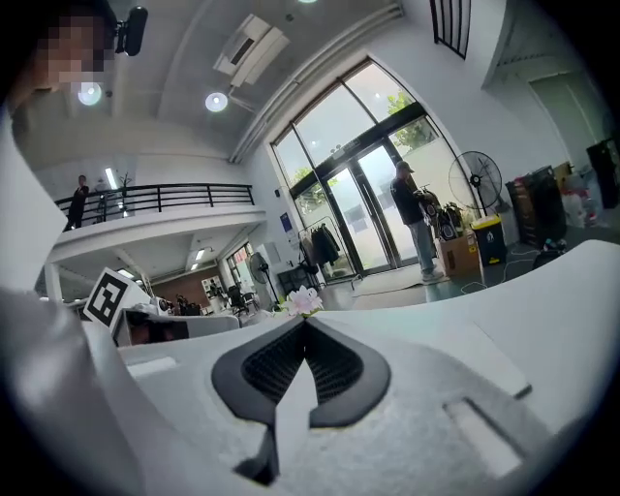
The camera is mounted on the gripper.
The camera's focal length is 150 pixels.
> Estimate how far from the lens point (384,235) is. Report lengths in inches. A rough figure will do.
Around 105 inches
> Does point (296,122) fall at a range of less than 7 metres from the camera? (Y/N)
Y
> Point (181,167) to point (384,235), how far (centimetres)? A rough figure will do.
Around 532 centimetres
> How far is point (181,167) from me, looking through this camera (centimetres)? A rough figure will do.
Around 303 centimetres
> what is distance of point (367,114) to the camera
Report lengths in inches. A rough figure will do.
Around 90 inches
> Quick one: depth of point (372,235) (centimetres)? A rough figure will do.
Around 283 centimetres
